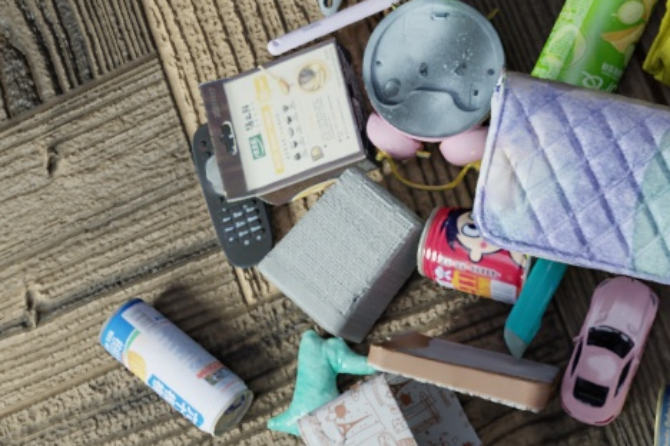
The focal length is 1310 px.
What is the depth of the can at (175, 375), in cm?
112.4
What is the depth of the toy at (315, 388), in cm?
110.5
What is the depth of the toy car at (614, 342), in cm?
104.9
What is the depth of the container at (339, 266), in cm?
108.0
